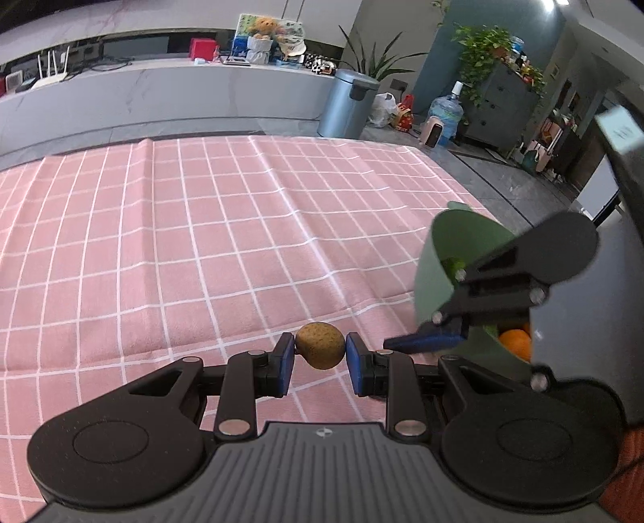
Find the difference in distance from the camera, the spot at [141, 99] versus the green bowl at [451, 253]. I need it in meters. Answer in a sentence. -> How much farther the spot at [141, 99] is than the green bowl at [451, 253] from the camera: 0.767 m.
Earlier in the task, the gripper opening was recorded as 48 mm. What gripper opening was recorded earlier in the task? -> 48 mm
depth check: the brown kiwi at [321, 345] beyond the long grey counter at [161, 97]? Yes or no? -> no
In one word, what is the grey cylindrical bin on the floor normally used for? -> Waste
How far off is the pink checked cloth at [201, 241] from whoever took this picture, in meters? Answer in a sentence. -> The range from the camera to the pink checked cloth at [201, 241] is 0.266 m.
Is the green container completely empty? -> No, there is fruit inside it.
Does the grey bin at [348, 105] sit beyond the 1 m mark from the camera? Yes or no? -> yes
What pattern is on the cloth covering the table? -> White grid lines on pink
